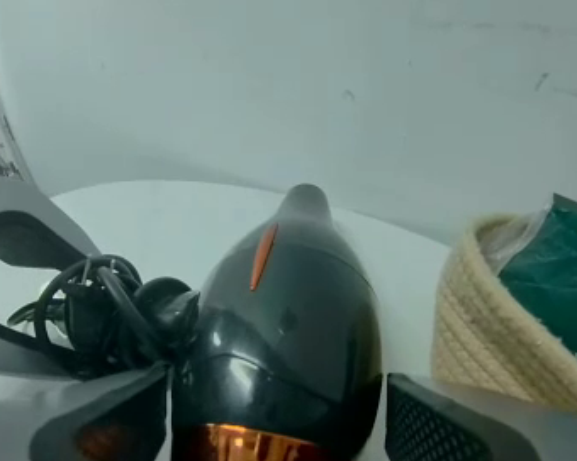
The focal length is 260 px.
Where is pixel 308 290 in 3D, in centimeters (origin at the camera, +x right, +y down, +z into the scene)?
(0.6, 1.8, 7.5)

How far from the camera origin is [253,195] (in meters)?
0.344

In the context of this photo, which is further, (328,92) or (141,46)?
(141,46)

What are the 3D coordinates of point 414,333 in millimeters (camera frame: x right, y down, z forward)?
(92, 72, 166)

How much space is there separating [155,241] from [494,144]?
0.349 metres

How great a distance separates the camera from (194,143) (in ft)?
1.259

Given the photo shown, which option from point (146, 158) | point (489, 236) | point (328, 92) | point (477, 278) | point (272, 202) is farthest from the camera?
point (146, 158)

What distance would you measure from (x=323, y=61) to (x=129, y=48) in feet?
1.153

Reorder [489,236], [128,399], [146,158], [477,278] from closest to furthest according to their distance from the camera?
[128,399] < [477,278] < [489,236] < [146,158]

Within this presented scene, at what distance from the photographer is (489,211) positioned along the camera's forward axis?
0.208m

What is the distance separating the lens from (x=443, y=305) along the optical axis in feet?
0.432

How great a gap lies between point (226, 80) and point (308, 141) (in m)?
0.130

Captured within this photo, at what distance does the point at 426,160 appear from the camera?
0.222 m

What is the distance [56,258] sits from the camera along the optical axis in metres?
0.130

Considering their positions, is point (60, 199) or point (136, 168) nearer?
point (60, 199)

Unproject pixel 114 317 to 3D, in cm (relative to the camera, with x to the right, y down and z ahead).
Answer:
(-7.6, 3.7, 9.4)

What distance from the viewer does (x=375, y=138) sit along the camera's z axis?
239mm

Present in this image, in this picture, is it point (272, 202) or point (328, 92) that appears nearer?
point (328, 92)

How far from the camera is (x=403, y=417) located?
0.063 m

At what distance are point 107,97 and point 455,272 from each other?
0.656 m

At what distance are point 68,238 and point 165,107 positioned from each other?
322 mm

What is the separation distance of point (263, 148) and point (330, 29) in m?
0.155

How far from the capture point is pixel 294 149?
29.6 centimetres
